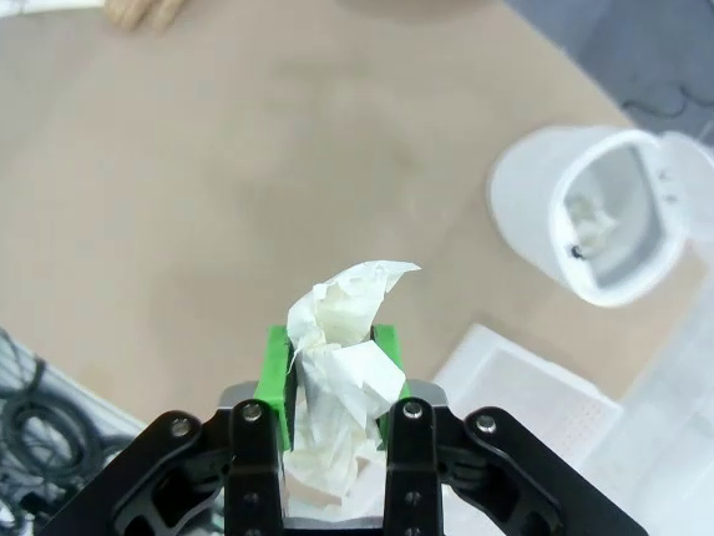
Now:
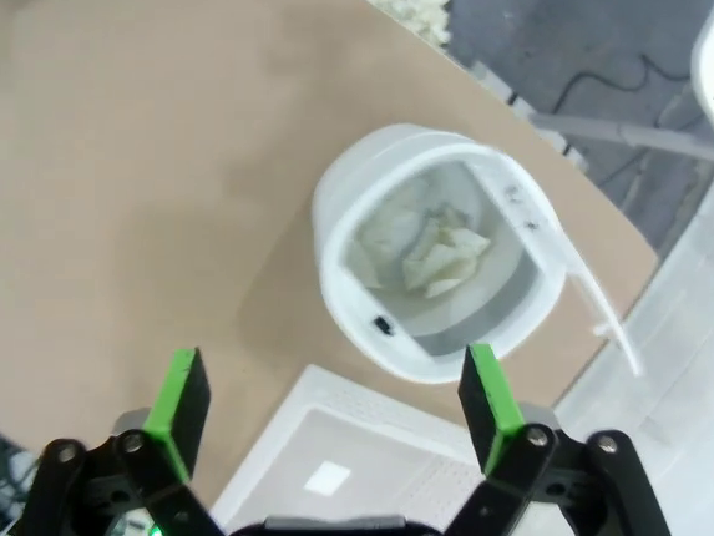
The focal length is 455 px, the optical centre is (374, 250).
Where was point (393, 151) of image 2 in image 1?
[585, 137]
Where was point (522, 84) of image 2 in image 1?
hidden
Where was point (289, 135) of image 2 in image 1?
[476, 131]
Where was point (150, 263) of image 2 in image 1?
[351, 232]
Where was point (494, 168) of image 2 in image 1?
[653, 152]
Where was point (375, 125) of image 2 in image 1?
[536, 128]
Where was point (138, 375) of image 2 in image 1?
hidden
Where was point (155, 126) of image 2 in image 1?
[369, 115]
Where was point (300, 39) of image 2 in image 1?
[485, 58]
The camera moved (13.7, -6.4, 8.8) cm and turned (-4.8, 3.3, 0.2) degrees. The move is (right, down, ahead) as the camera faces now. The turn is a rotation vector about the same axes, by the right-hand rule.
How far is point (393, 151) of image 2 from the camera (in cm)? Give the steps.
Same point in image 1: (585, 137)
Lens distortion: too large to triangulate
Depth ≈ 23.8 cm
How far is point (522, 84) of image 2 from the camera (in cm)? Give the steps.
Same point in image 1: hidden, so can't triangulate
Depth ≈ 121.7 cm
